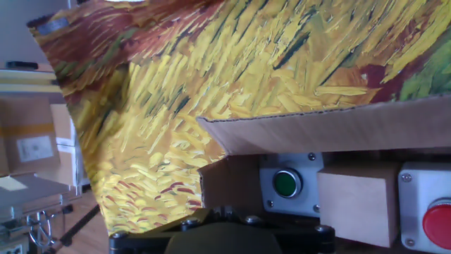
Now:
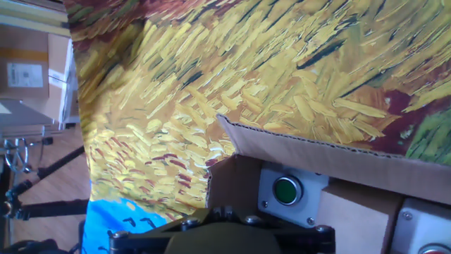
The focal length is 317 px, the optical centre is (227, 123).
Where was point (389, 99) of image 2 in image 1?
[365, 74]
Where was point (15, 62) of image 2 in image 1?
[24, 138]
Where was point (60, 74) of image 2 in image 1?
[68, 140]
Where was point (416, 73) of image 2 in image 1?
[383, 44]
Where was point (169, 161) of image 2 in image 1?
[177, 190]
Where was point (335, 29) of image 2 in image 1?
[299, 24]
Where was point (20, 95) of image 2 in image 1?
[33, 168]
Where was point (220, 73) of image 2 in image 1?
[205, 92]
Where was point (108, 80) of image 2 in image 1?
[106, 126]
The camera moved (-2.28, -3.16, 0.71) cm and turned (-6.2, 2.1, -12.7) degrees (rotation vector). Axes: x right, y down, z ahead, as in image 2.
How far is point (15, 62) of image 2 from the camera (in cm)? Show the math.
Match in image 1: (24, 138)
Lens distortion: small
With the camera's turn undone = (24, 138) rotated by (6.2, -2.1, 12.7) degrees = (11, 56)
Disparity in y = 56 - 62 = -6 px, too small to triangulate
Depth ≈ 148.4 cm
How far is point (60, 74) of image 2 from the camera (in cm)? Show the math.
Match in image 1: (68, 140)
Lens distortion: small
With the camera's turn undone = (68, 140) rotated by (6.2, -2.1, 12.7) degrees = (56, 68)
Disparity in y = 68 - 74 = -6 px, too small to triangulate
Depth ≈ 144.7 cm
